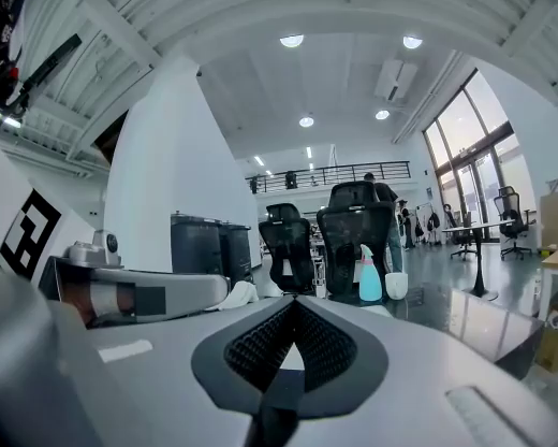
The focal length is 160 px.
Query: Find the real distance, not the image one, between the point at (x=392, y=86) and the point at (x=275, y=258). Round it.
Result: 5.4 m
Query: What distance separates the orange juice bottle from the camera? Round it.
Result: I can't answer that: there isn't an orange juice bottle in the photo.
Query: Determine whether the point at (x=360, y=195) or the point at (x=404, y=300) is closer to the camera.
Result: The point at (x=404, y=300)
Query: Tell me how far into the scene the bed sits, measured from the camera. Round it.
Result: This image doesn't seem to have a bed in it.
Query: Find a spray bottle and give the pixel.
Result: (x=370, y=275)
